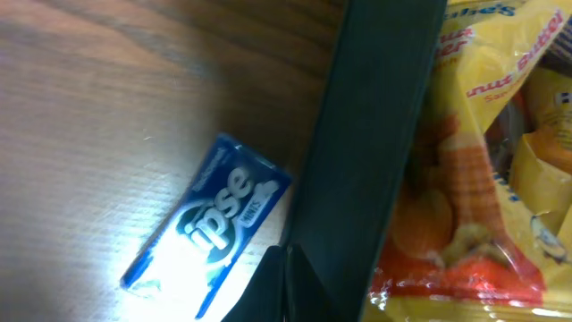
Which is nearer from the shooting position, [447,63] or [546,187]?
[447,63]

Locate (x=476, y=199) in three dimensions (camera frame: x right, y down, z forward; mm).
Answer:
(57, 12, 84)

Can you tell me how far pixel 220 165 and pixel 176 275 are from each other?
0.163ft

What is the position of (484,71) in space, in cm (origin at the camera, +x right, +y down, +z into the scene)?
(6.1, -2.7, 8.7)

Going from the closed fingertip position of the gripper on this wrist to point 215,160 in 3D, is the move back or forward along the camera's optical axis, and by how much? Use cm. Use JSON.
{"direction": "forward", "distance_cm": 2.4}

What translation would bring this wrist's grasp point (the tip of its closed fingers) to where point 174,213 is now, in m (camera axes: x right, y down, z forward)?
(-0.044, -0.013, 0.023)

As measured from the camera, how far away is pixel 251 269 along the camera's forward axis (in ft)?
0.497

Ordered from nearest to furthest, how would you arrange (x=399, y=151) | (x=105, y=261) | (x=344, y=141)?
(x=399, y=151) → (x=344, y=141) → (x=105, y=261)

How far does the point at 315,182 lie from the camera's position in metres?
0.133

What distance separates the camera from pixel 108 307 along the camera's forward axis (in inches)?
5.53

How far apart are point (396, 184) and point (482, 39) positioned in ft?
0.175

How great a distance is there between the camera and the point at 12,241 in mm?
131

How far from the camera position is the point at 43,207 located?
5.19 inches

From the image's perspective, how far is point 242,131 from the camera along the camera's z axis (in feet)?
0.473

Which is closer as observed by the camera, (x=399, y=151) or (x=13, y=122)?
(x=399, y=151)

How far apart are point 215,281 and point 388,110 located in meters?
0.098

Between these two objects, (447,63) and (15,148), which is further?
(15,148)

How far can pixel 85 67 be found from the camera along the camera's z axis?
0.130 metres

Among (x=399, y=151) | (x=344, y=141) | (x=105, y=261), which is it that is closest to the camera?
(x=399, y=151)

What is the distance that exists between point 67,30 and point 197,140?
0.073 m

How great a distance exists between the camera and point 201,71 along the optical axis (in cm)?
13.9

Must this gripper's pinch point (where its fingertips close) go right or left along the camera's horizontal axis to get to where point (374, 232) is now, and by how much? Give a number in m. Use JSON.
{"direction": "right", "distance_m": 0.024}

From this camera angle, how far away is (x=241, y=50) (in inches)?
5.55

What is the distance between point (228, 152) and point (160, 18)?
73mm

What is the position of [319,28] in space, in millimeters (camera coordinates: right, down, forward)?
(18, -67, 146)

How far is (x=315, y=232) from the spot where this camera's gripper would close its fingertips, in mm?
25
